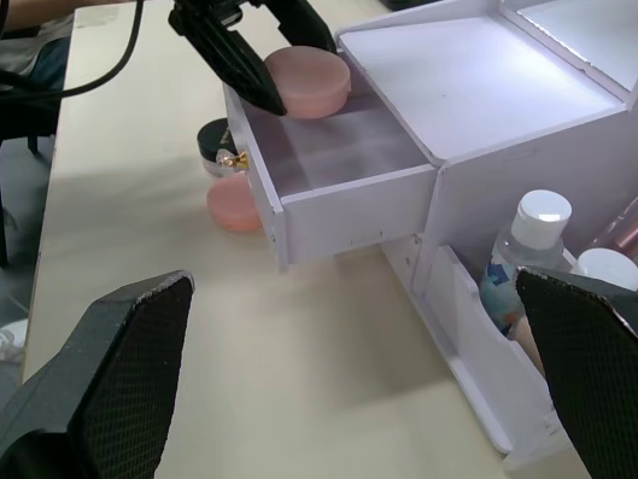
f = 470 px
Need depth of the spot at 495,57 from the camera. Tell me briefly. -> About 31cm from the camera.
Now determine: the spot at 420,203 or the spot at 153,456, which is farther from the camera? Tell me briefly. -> The spot at 420,203 is farther.
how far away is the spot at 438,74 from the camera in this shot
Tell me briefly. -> I'd estimate 30cm.
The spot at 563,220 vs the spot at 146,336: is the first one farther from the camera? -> Yes.
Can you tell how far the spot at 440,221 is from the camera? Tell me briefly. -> Looks like 27cm.
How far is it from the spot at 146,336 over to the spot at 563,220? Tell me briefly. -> Somewhere around 21cm.
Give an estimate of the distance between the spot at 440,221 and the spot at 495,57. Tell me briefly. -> Approximately 13cm.
